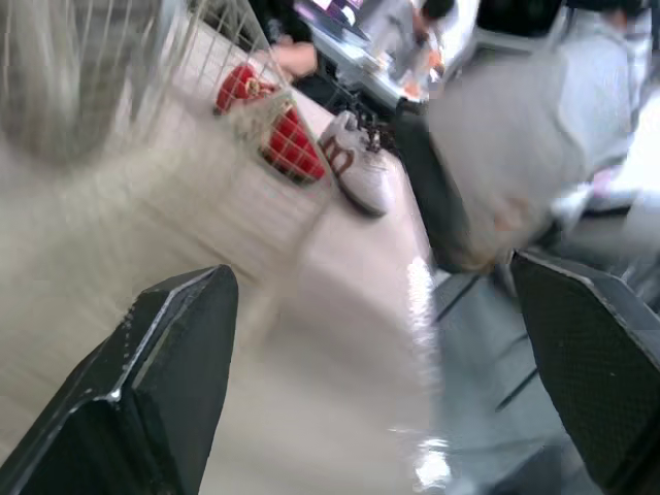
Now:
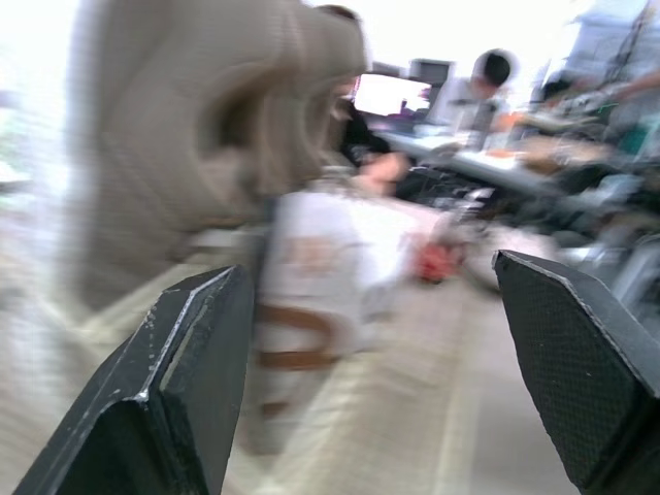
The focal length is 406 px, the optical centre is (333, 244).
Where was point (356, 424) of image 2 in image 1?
hidden
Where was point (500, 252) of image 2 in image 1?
on the gripper
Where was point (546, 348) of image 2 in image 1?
on the gripper
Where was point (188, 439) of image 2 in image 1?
on the gripper
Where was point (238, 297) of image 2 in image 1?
on the gripper
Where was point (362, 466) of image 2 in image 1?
hidden
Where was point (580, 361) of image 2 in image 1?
on the gripper
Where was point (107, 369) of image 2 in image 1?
on the gripper
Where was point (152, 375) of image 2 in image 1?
on the gripper
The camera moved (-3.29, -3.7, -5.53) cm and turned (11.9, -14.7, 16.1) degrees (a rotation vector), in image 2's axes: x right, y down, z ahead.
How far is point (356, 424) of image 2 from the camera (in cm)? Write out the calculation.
In image 1: hidden, so can't triangulate
Estimated depth ≈ 30.9 cm
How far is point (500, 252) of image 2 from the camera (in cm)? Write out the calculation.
In image 1: it moves with the camera, so can't triangulate
Estimated depth ≈ 10.4 cm
